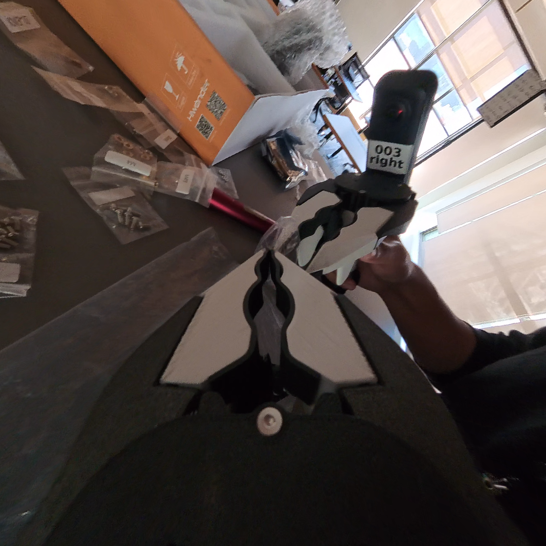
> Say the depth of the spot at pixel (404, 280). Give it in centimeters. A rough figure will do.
28
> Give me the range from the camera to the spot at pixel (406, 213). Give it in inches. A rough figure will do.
7
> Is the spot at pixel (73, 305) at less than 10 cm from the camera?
no
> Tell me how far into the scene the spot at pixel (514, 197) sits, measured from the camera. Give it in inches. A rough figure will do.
129
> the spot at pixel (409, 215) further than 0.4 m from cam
no
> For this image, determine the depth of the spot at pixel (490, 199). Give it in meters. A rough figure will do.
3.74
